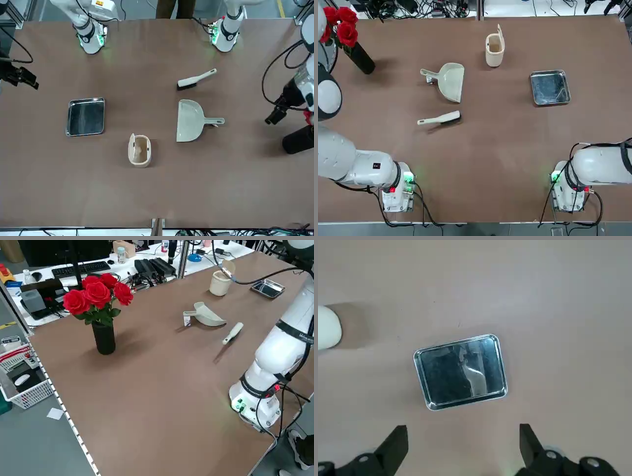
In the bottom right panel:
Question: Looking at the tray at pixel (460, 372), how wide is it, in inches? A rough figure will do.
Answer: 11 in

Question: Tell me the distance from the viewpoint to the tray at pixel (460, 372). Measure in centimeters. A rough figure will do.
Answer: 60 cm

